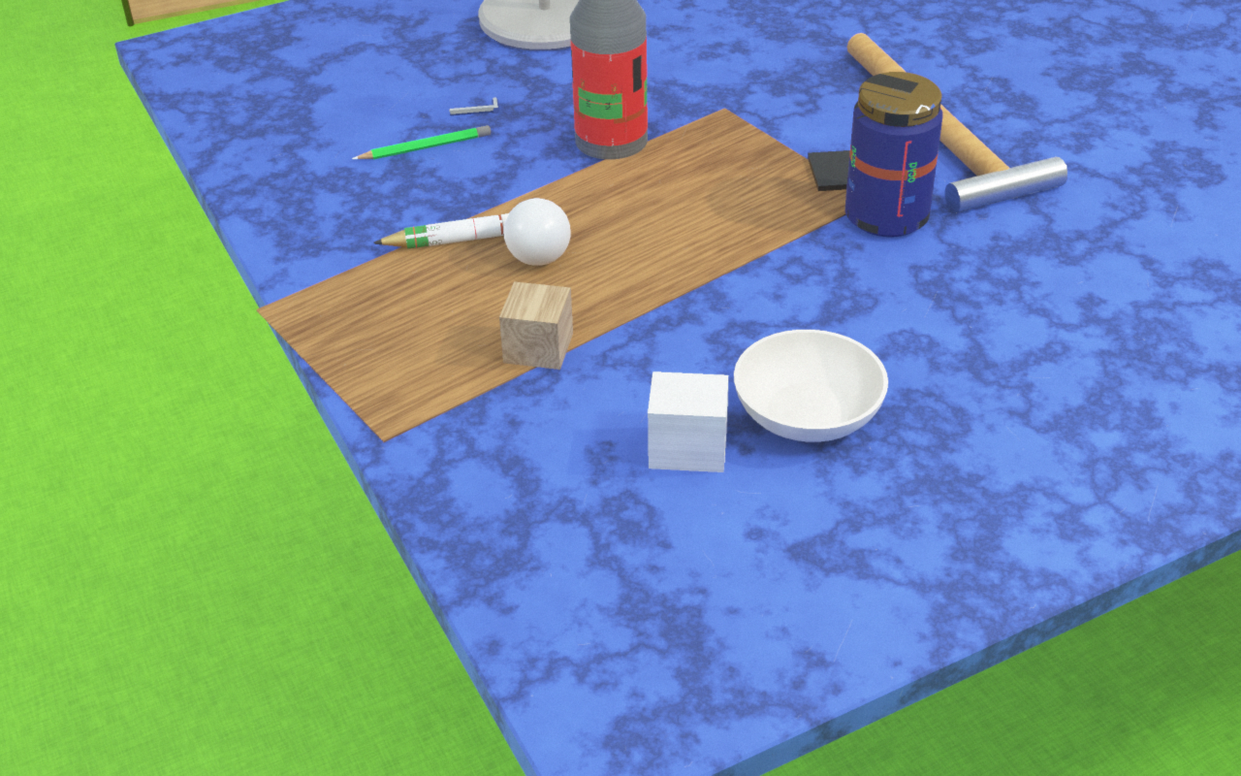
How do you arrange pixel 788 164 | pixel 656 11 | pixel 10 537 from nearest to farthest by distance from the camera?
pixel 788 164
pixel 656 11
pixel 10 537

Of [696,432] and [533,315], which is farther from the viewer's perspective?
[533,315]

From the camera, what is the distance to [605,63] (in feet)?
4.561

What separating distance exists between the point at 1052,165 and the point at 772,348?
37.0 centimetres

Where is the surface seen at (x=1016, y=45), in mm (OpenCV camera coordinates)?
(411, -355, 1608)

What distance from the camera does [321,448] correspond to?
2.104 meters

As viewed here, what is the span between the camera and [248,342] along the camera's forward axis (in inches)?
89.79

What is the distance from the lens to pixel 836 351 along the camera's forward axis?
1.200 m

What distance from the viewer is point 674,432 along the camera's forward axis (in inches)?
43.87

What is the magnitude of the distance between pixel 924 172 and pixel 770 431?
12.08 inches

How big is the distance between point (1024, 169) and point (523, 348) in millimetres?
495

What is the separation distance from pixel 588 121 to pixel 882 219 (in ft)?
0.960

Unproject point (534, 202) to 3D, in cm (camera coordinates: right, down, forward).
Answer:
(-7.2, -15.6, 130.4)

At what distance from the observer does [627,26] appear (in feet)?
4.512

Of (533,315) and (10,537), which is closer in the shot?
(533,315)

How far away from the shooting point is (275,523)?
6.557 feet

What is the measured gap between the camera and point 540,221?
1.292m

